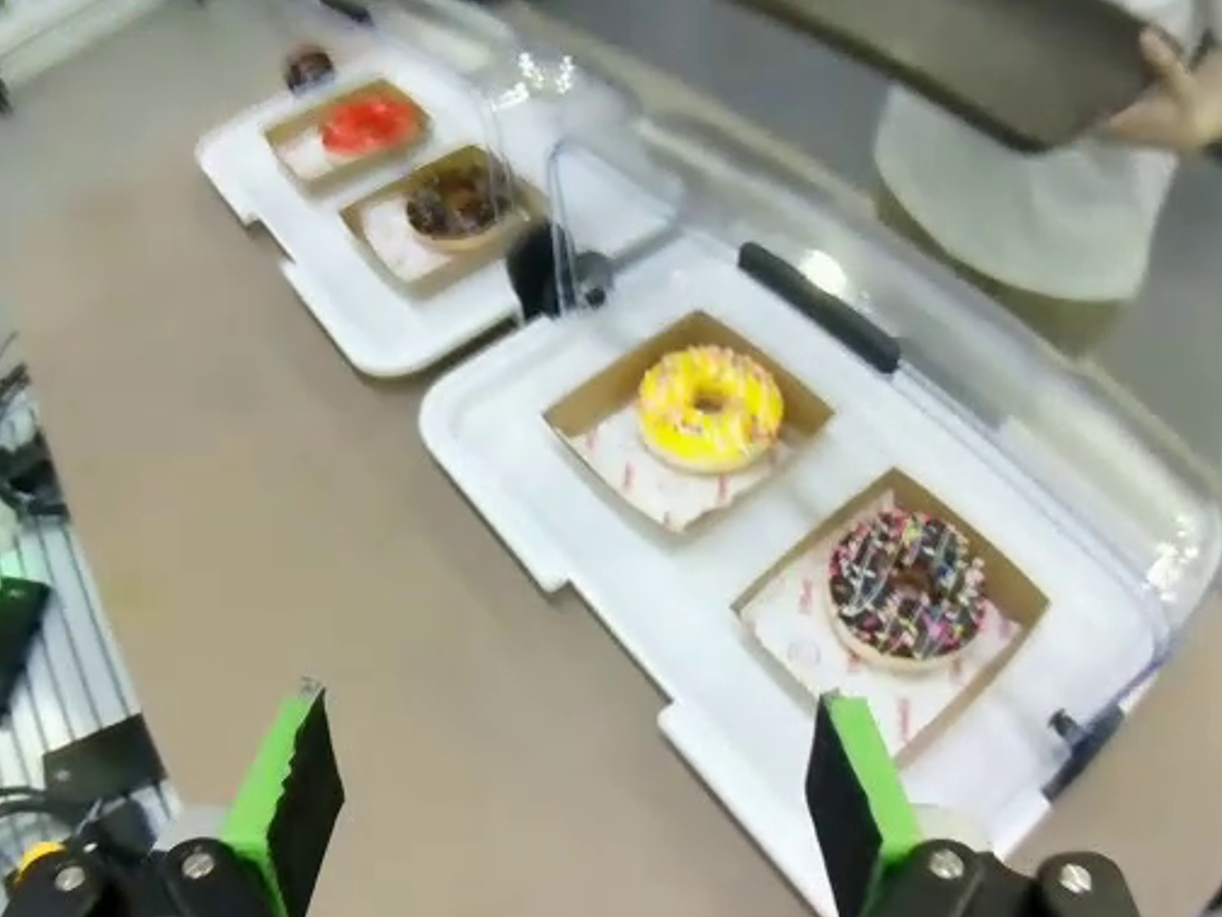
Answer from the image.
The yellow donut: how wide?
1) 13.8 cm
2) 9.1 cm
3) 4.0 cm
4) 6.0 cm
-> 2
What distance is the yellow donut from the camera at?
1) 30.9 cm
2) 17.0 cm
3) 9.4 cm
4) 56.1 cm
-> 4
